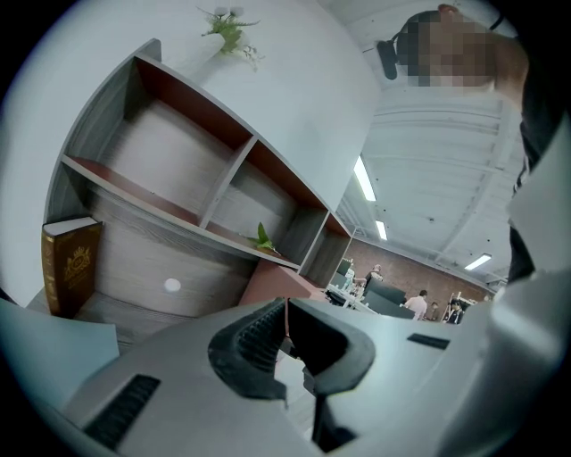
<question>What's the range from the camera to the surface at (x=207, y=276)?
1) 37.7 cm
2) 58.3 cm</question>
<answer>1) 37.7 cm</answer>
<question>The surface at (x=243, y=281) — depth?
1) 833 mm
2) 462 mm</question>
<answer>2) 462 mm</answer>
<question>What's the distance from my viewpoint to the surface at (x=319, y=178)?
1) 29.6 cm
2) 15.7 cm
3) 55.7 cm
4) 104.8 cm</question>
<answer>3) 55.7 cm</answer>
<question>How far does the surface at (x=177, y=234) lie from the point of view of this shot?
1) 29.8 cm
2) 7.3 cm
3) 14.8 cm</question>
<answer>1) 29.8 cm</answer>
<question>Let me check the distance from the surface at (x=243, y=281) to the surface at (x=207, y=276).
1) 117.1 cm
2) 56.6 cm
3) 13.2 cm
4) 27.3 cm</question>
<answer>3) 13.2 cm</answer>
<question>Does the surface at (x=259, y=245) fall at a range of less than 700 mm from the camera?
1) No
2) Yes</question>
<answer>2) Yes</answer>
